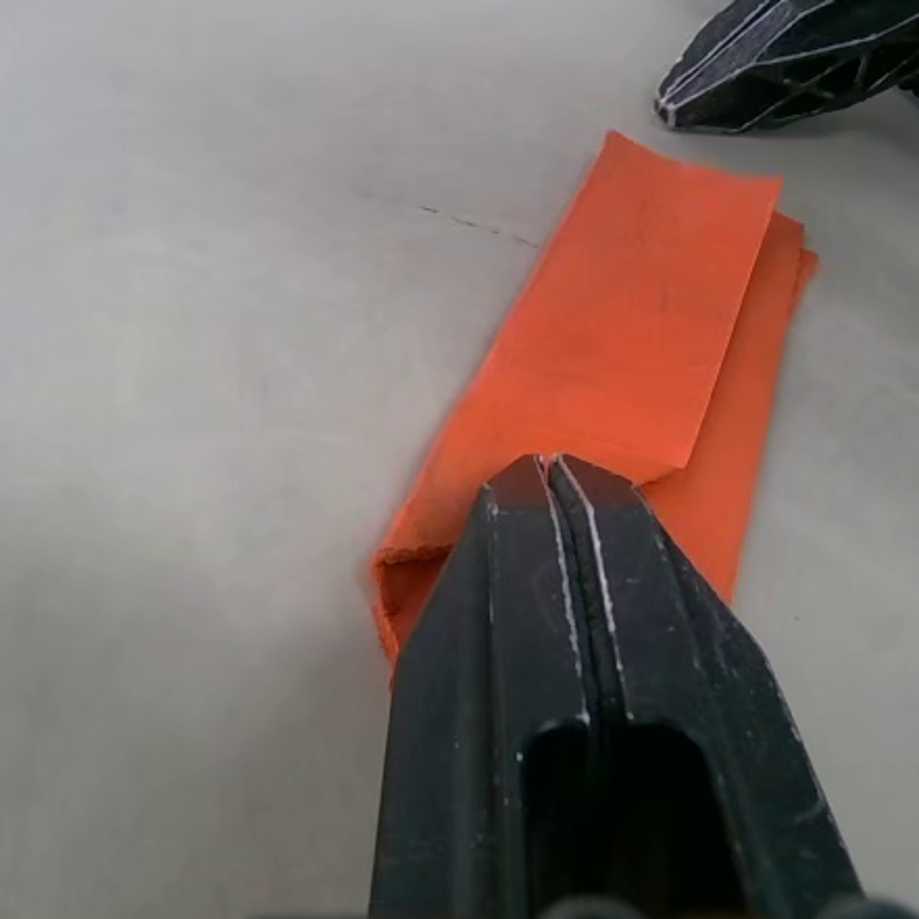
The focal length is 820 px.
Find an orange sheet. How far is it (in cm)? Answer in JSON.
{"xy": [634, 357], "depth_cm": 12.0}
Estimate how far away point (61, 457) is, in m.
0.10
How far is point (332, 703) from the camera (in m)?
0.09
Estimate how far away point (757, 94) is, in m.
0.16
